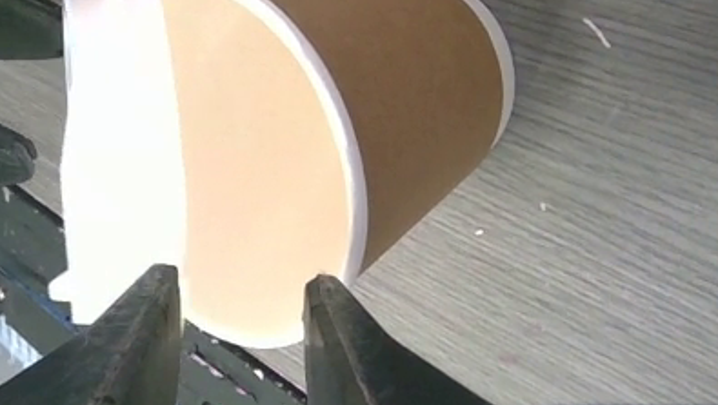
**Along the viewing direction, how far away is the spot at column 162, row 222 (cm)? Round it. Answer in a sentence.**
The spot at column 162, row 222 lies at roughly 15 cm from the camera.

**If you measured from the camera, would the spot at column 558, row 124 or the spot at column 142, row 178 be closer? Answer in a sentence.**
Comparing how far the spot at column 558, row 124 and the spot at column 142, row 178 are from the camera, the nearer is the spot at column 142, row 178.

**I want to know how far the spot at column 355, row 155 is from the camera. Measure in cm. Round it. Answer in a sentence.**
Measured from the camera, the spot at column 355, row 155 is 14 cm away.

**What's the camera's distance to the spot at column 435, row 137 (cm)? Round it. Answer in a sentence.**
Relative to the camera, the spot at column 435, row 137 sits at a depth of 17 cm.

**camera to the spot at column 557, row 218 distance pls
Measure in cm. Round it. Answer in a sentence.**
The spot at column 557, row 218 is at a depth of 23 cm.

